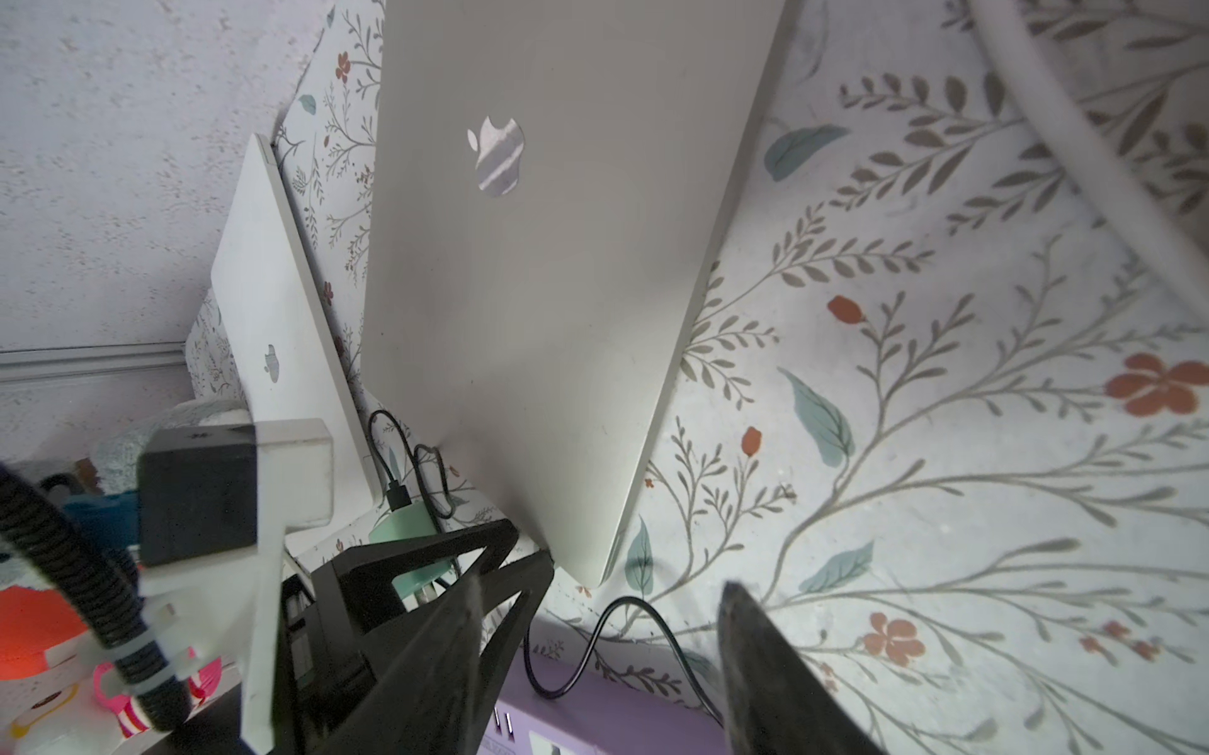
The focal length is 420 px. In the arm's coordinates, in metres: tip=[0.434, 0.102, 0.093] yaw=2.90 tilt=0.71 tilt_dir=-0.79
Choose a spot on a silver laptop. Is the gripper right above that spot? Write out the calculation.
Silver laptop: at (564, 114)
Where the gripper would land: (727, 495)
Offset right in the image ~ -0.065 m
Offset up in the image ~ 0.134 m
Image right, in the arm's axes = (cos(yaw), sin(yaw)) = (cos(2.90), sin(2.90)) = (-0.971, 0.239)
Image up, in the arm's axes = (-sin(yaw), cos(yaw)) = (-0.239, -0.971)
Move = offset right * image right + offset up * image up = -0.065 * (-0.971, 0.239) + 0.134 * (-0.239, -0.971) = (0.031, -0.146) m
Target = tip + move = (0.434, 0.102) + (0.031, -0.146) = (0.465, -0.044) m
Length of the move = sqrt(0.031**2 + (-0.146)**2) = 0.149 m
Lined up (within 0.02 m)? 0.149 >= 0.02, so no
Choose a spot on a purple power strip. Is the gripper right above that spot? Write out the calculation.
Purple power strip: at (606, 719)
Where the gripper would land: (727, 495)
Offset right in the image ~ -0.045 m
Offset up in the image ~ -0.104 m
Image right, in the arm's axes = (cos(yaw), sin(yaw)) = (cos(2.90), sin(2.90)) = (-0.971, 0.239)
Image up, in the arm's axes = (-sin(yaw), cos(yaw)) = (-0.239, -0.971)
Move = offset right * image right + offset up * image up = -0.045 * (-0.971, 0.239) + (-0.104) * (-0.239, -0.971) = (0.069, 0.090) m
Target = tip + move = (0.434, 0.102) + (0.069, 0.090) = (0.503, 0.192) m
Length of the move = sqrt(0.069**2 + 0.090**2) = 0.113 m
Lined up (within 0.02 m)? 0.113 >= 0.02, so no
